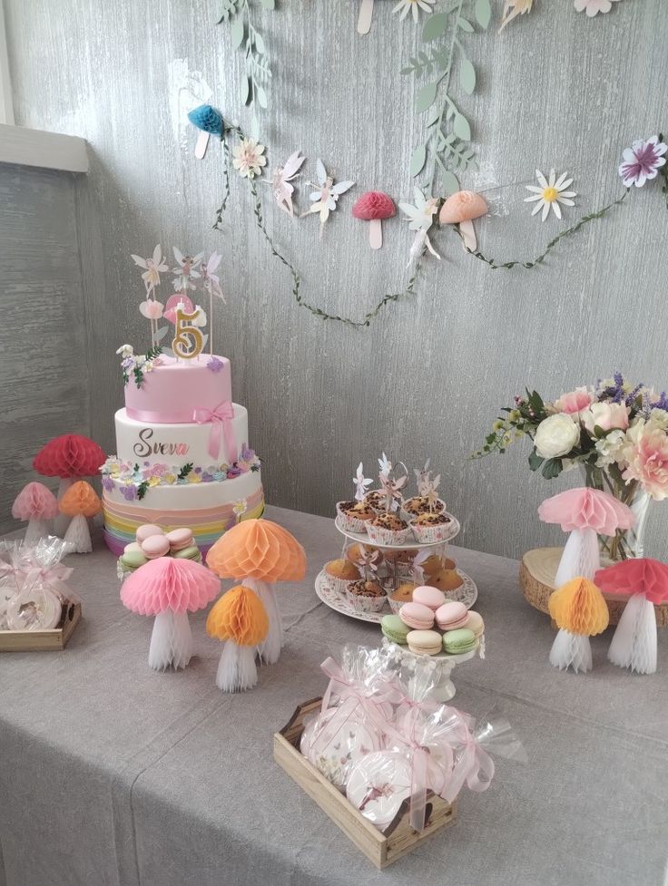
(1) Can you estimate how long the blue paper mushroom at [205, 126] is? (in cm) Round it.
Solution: 10
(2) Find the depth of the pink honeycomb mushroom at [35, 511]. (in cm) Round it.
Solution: 184
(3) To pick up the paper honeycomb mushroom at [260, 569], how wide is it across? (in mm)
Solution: 115
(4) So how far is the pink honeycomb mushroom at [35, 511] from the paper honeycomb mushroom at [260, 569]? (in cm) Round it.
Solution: 55
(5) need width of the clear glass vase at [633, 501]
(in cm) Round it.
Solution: 8
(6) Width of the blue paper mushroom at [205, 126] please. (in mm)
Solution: 64
